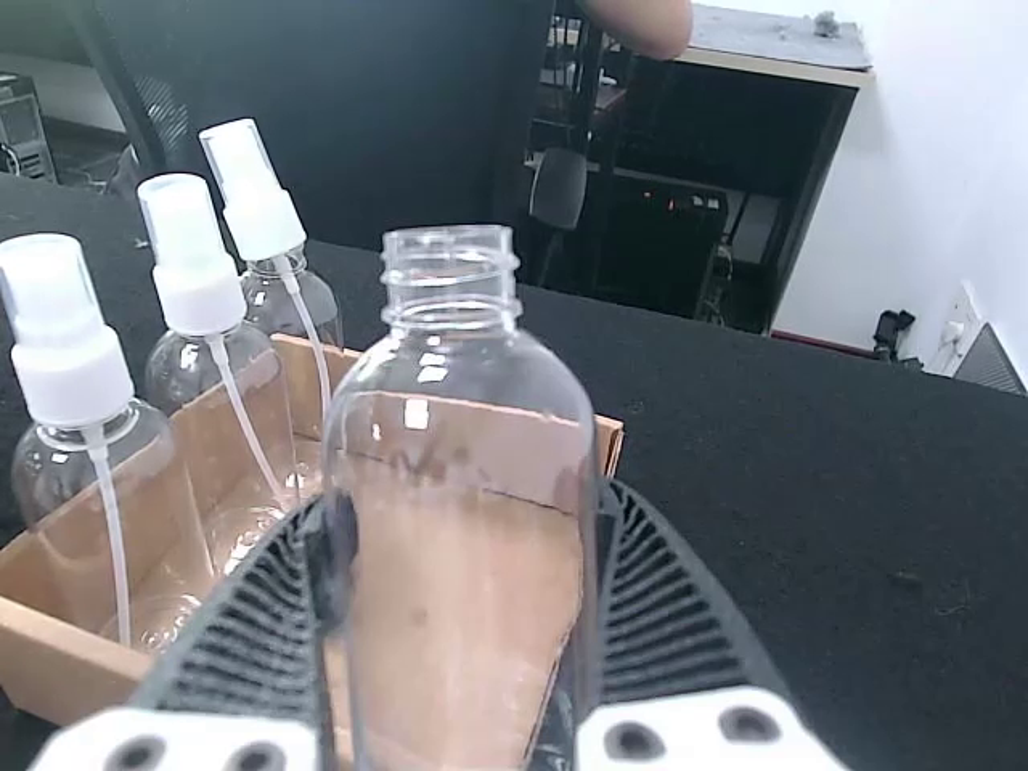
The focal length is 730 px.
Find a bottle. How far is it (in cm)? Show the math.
Position in the image: (458, 456)
Edges: (325, 499), (595, 496)
Size in the image = sqrt((595 - 325)^2 + (499 - 496)^2) = 270 px
Real size ≈ 4.3 cm
Depth = focal length * real size / size in the image = 730 * 4.3 / 270 = 11.6 cm
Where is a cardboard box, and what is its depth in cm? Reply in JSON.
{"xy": [61, 673], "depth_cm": 19.3}
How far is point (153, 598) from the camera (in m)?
0.240
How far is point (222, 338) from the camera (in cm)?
21.4
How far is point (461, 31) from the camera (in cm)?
70.9
